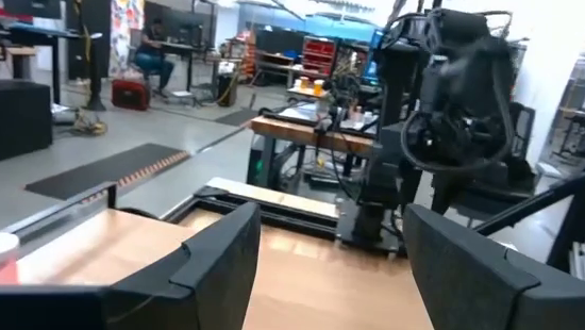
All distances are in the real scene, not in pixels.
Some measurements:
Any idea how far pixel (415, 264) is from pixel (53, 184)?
2.99 m.

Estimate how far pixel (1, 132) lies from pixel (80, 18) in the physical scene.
1.83 m.

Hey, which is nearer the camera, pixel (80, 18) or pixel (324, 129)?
Pixel (324, 129).

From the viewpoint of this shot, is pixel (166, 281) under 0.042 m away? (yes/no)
No.

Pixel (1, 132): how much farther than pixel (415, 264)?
2.66 m.

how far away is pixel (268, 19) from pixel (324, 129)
4.06 m.

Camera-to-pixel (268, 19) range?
5.22 m.

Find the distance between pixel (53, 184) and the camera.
2.52 m.

